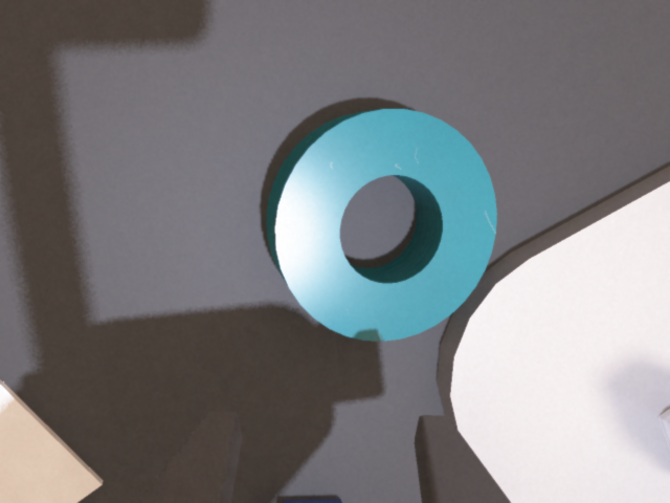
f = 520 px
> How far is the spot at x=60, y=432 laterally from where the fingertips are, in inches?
3.2 inches left
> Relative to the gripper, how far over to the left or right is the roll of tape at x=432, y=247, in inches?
1.2 inches right
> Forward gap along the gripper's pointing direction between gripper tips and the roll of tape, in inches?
2.1 inches
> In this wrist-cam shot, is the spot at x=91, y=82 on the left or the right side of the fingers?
Left
